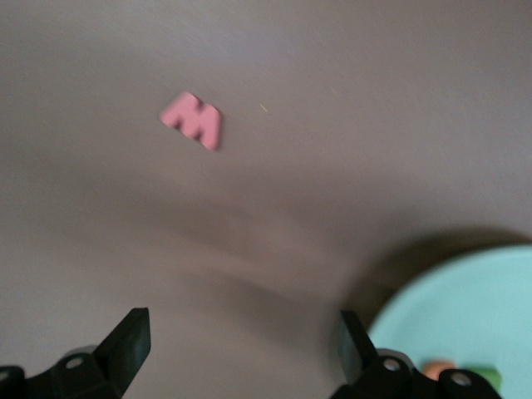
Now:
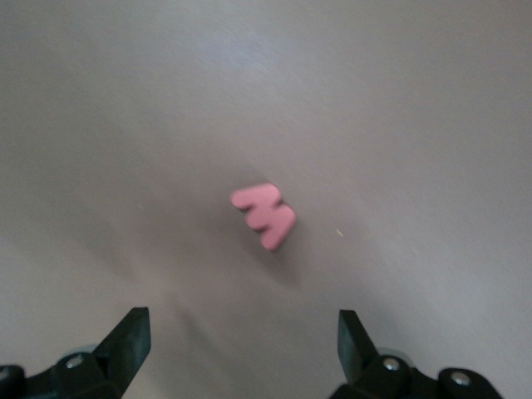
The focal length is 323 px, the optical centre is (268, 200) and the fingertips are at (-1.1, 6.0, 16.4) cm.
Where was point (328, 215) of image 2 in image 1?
[245, 97]
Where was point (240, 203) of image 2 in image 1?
[170, 121]
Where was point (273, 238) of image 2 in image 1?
[211, 138]
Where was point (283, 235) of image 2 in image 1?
[216, 132]
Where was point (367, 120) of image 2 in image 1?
out of view
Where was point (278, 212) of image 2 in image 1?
[202, 114]
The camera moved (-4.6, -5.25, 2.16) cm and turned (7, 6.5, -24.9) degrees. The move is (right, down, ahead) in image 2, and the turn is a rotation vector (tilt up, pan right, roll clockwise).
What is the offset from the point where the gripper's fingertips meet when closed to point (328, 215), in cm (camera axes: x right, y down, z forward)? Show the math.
Match in image 1: (245, 97)
Lens distortion: small
With the camera's turn undone = (245, 97) rotated by (-7, -6.5, 24.9) degrees = (247, 130)
Parallax in y = 130 - 215 = -85 px
Pixels from centre = 130 - 200 = -70 px
Depth = (focal length × move down - pixels from centre × move ahead) / parallax = (323 × (-5.25) - (-70) × 2.16) / (-85) = (-1695.75 - (-151.2)) / (-85) = -1544.55 / (-85) = 18.2 cm
Right of the camera = (x - centre x) × depth / focal length = (328 - 268) × 18.2 / 323 = 3.4 cm
Down from the camera = (y - centre y) × depth / focal length = (215 - 200) × 18.2 / 323 = 0.8 cm
From the fingertips = (right, down, depth) - fingertips = (3.4, 0.8, 18.2) - (-1.1, 6.0, 16.4) = (4.5, -5.2, 1.8) cm
Between the fingers? no
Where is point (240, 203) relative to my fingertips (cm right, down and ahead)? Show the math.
Match in image 1: (170, 121)
Lens distortion: small
With the camera's turn undone = (170, 121) rotated by (-7, -6.5, 24.9) degrees = (168, 117)
Parallax in y = 117 - 203 = -86 px
Pixels from centre = 117 - 200 = -83 px
Depth = (focal length × move down - pixels from centre × move ahead) / parallax = (323 × (-5.25) - (-83) × 2.16) / (-86) = (-1695.75 - (-179.28)) / (-86) = -1516.47 / (-86) = 17.6 cm
Right of the camera = (x - centre x) × depth / focal length = (240 - 268) × 17.6 / 323 = -1.5 cm
Down from the camera = (y - centre y) × depth / focal length = (203 - 200) × 17.6 / 323 = 0.2 cm
From the fingertips = (right, down, depth) - fingertips = (-1.5, 0.2, 17.6) - (-1.1, 6.0, 16.4) = (-0.4, -5.8, 1.2) cm
Between the fingers? no
